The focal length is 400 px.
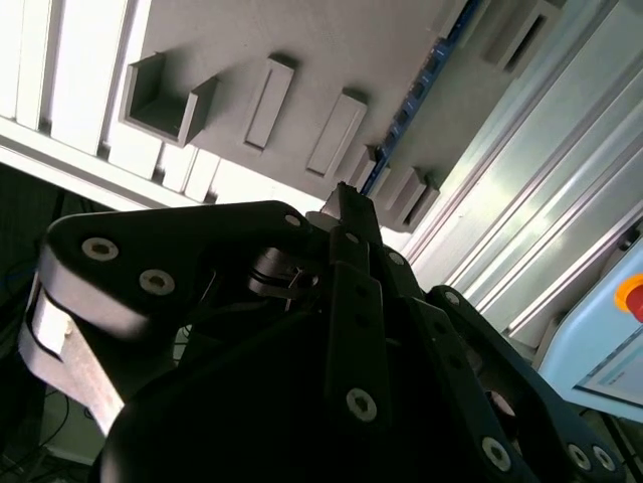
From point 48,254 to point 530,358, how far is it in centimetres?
39.0

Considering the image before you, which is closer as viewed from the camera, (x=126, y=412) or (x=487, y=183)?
(x=126, y=412)

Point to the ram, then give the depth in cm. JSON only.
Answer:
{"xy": [411, 106], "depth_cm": 22.8}

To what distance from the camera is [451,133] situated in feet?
0.83

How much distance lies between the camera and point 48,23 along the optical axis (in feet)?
0.77

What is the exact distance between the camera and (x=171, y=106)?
0.25 meters

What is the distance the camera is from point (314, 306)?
0.310ft

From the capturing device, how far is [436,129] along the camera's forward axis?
0.827 feet

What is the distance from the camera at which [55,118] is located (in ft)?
0.87

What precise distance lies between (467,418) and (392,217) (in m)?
0.21

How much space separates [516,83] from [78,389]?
266 millimetres

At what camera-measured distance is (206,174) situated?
283mm

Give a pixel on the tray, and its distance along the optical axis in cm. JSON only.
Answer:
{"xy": [332, 41], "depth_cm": 22.6}

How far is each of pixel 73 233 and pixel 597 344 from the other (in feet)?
1.19

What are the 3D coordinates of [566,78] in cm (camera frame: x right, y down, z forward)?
(14.9, -9.7, 23.9)

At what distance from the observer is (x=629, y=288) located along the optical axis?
0.27 meters

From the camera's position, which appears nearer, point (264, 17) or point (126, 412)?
point (126, 412)

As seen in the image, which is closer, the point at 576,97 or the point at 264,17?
the point at 264,17

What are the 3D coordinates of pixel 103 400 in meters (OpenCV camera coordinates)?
(-0.038, 0.028, 0.068)
